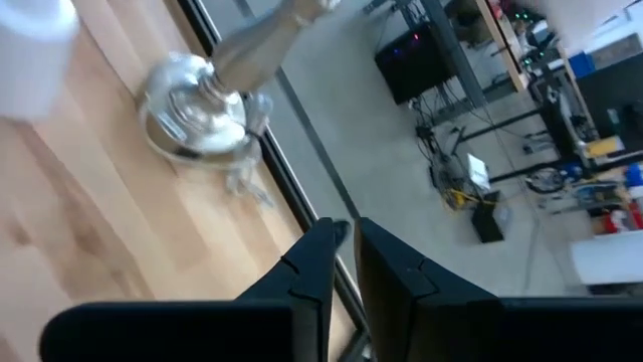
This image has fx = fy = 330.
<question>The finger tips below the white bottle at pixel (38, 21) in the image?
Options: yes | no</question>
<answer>yes</answer>
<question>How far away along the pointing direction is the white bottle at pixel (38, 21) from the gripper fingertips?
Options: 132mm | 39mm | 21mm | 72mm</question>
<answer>132mm</answer>
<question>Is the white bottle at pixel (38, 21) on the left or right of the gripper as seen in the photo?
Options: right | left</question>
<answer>left</answer>
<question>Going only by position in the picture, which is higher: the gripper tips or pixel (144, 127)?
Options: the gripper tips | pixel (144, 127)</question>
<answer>pixel (144, 127)</answer>
